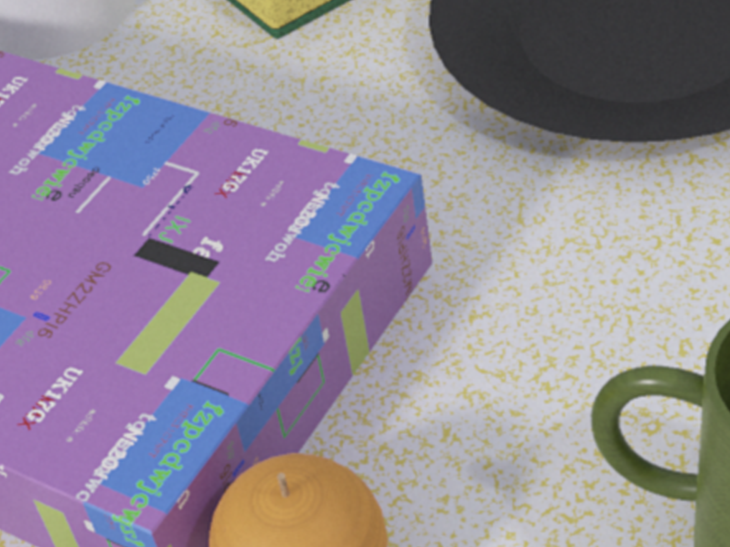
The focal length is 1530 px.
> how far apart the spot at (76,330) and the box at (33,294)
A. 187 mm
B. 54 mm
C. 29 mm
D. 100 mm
C
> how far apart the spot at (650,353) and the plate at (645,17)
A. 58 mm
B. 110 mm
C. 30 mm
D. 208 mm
D
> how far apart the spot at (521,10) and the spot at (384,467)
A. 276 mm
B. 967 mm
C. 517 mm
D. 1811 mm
A
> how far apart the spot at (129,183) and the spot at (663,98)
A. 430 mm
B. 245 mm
B
